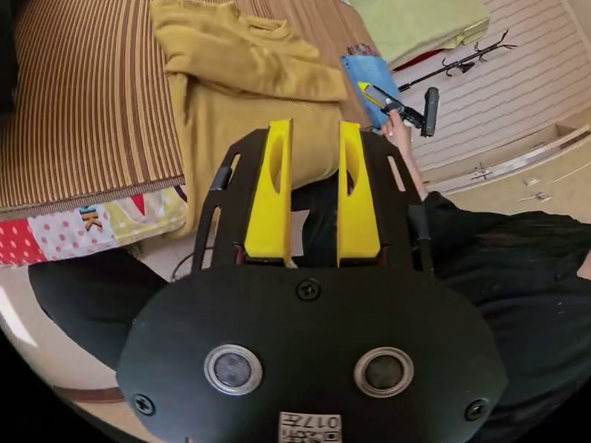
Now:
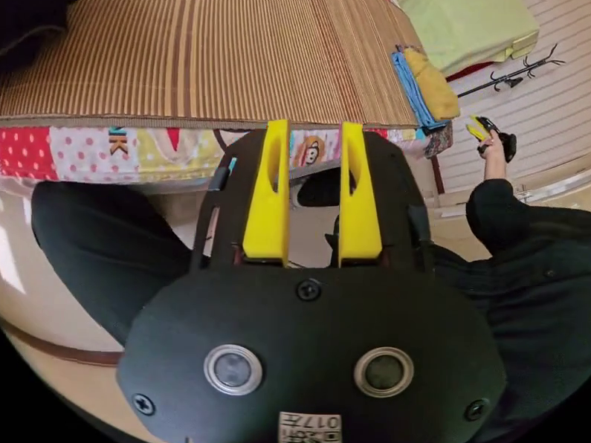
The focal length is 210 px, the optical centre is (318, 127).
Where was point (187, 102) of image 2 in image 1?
[144, 165]
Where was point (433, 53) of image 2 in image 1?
[384, 43]
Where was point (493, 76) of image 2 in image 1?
[444, 63]
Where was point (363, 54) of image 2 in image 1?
[314, 67]
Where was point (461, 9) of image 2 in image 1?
[411, 0]
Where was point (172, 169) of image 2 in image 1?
[144, 230]
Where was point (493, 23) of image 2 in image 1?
[444, 13]
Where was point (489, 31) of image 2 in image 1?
[440, 21]
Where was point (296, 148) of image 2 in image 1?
hidden
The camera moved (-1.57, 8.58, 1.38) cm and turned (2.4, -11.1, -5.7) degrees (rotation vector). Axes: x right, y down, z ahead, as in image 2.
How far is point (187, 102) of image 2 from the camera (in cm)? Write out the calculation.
Same point in image 1: (144, 165)
Lens distortion: too large to triangulate
Estimated depth ~ 29.0 cm
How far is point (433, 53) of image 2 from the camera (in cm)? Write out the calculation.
Same point in image 1: (384, 43)
Lens distortion: too large to triangulate
Estimated depth ~ 217.2 cm
